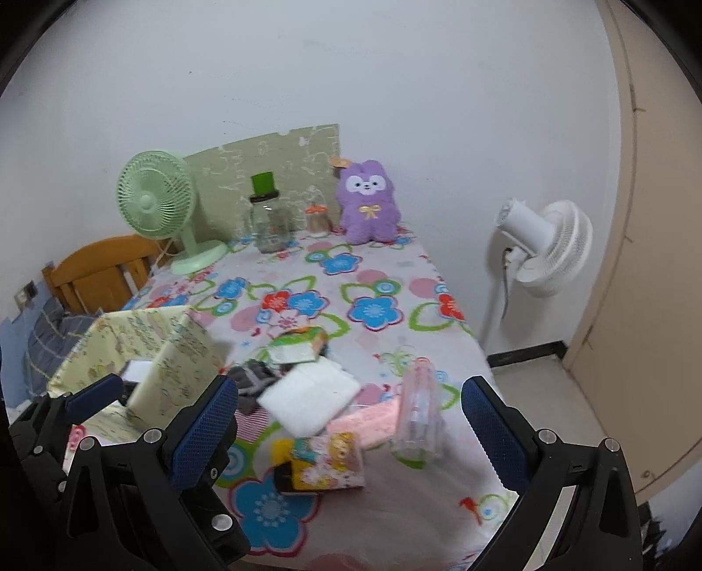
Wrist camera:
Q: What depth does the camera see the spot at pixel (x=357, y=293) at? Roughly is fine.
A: 44 cm
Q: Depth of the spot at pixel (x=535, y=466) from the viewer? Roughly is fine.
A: 5 cm
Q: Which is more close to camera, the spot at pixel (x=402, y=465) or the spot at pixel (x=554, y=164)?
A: the spot at pixel (x=402, y=465)
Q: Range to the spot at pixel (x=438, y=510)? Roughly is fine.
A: 16 cm
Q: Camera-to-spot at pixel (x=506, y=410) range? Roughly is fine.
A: 8 cm
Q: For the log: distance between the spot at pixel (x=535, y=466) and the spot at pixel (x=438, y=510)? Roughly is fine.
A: 17 cm
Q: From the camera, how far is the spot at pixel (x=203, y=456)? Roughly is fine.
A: 7 cm
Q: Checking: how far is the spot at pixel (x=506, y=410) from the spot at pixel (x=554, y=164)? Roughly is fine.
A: 96 cm
